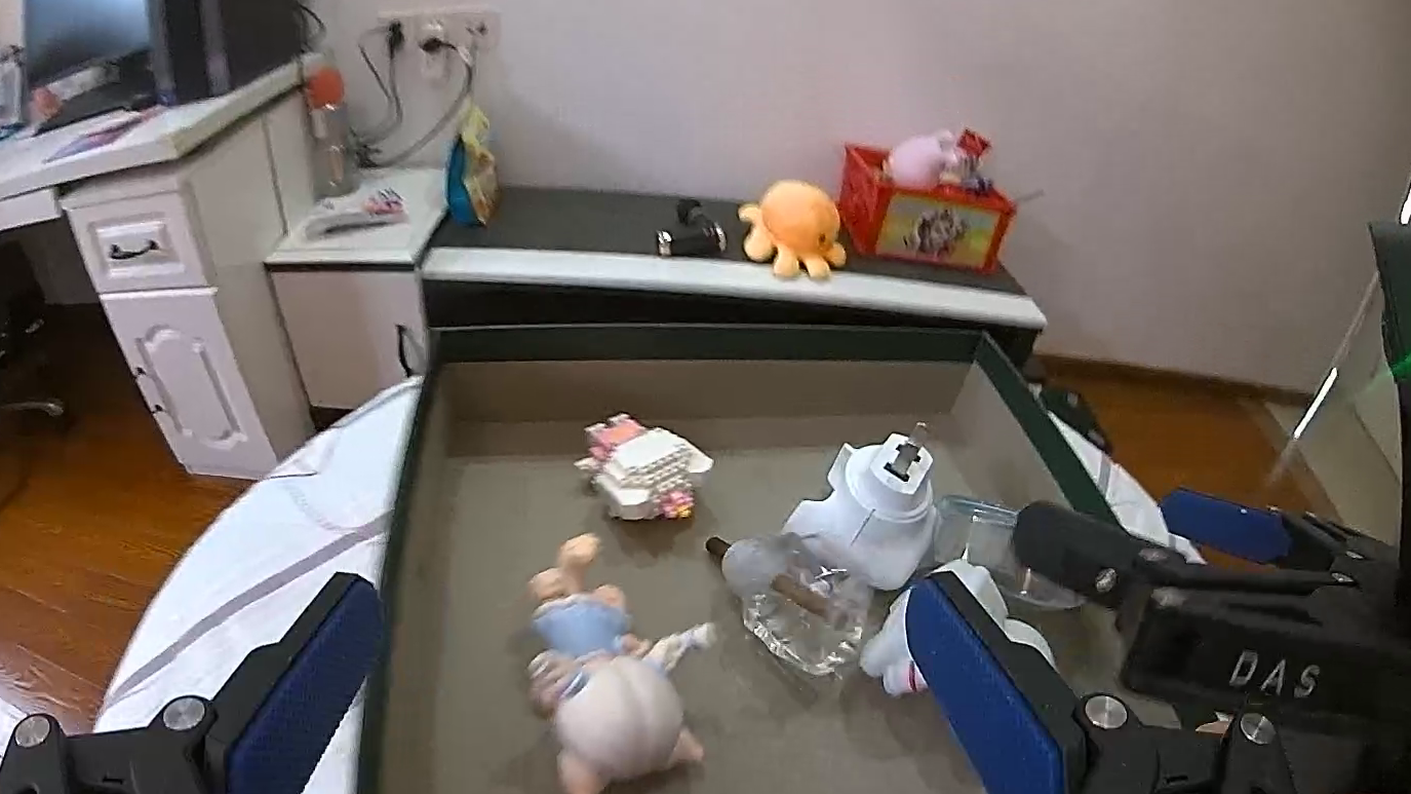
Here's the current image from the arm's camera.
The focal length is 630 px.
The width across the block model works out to 51 mm.
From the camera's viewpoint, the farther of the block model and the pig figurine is the block model.
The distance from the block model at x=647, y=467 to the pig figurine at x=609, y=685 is 100 mm.
